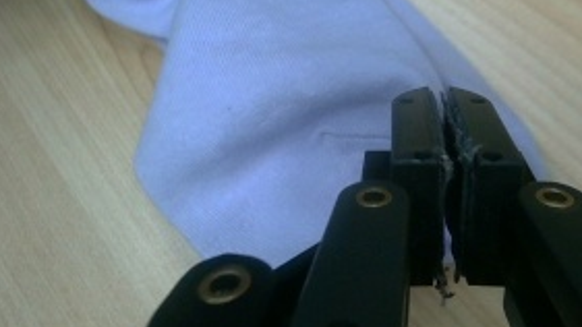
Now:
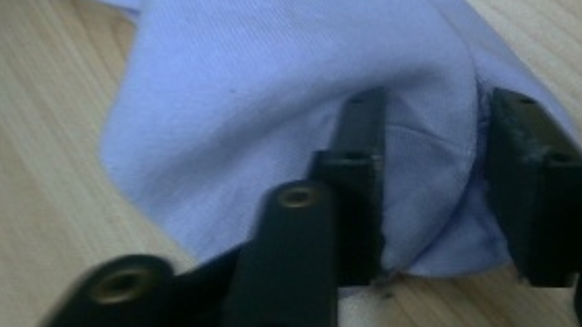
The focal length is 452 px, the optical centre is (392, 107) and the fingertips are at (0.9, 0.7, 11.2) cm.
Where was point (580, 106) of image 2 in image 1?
[539, 130]
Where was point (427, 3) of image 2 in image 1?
[404, 31]
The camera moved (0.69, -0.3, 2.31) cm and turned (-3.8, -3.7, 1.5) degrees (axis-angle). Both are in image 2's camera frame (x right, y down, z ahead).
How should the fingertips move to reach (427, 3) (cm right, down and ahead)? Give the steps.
Same point in image 1: (404, 31)
Lens distortion: small
Without the rotation = (404, 31) rotated by (3.8, 3.7, -1.5) degrees = (431, -1)
Parallax in x = 431 − 427 = 4 px, too small to triangulate
Depth ≈ 10.1 cm
Right of the camera = (x − centre x) × depth ÷ focal length = (427 − 392) × 10.1 ÷ 452 = 0.8 cm
Down from the camera = (y − centre y) × depth ÷ focal length = (3 − 107) × 10.1 ÷ 452 = -2.3 cm
Offset = (right, down, depth) − fingertips = (0.8, -2.3, 10.1) − (0.9, 0.7, 11.2) = (-0.1, -3.0, -1.1) cm
Would closing now pinch that exact spot? no
